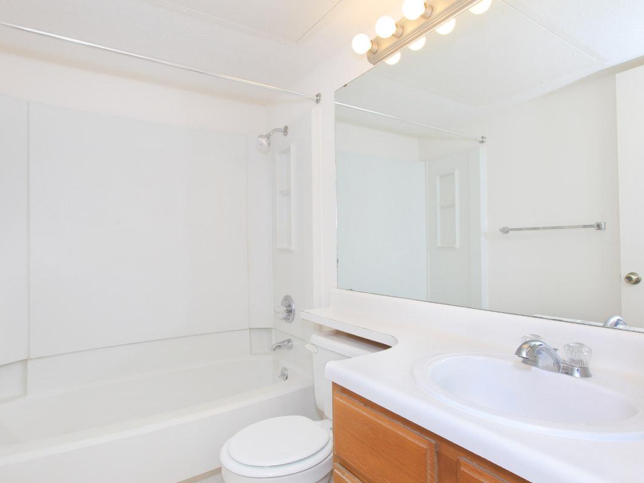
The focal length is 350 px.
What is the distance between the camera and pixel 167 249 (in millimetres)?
2368

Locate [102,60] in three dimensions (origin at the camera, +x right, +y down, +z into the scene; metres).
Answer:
(-1.25, -1.04, 2.05)

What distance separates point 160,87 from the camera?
93.9 inches

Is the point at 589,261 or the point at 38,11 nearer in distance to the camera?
the point at 589,261

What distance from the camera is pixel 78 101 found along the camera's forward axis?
7.01 ft

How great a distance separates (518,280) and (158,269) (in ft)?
6.83

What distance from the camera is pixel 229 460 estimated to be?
1.22m

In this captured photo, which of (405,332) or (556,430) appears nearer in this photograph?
(556,430)

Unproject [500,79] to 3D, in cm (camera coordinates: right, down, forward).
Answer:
(63, -57, 124)

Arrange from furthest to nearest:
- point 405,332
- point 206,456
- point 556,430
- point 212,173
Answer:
point 212,173
point 206,456
point 405,332
point 556,430

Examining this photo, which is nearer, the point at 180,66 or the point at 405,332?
the point at 405,332

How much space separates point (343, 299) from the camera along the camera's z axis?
6.10 feet

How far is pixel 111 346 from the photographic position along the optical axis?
7.16ft

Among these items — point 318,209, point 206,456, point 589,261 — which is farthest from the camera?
point 318,209

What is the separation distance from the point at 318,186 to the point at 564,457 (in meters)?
1.73

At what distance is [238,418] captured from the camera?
164 centimetres

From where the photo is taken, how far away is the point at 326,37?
1.82 m

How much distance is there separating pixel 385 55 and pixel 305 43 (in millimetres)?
539

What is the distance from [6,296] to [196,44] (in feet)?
5.47

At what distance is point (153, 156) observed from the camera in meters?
2.33

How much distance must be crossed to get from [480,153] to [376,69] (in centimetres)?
71

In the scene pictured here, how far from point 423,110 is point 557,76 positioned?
0.54m

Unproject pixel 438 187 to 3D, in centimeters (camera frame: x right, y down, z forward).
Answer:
(49, -23, 149)
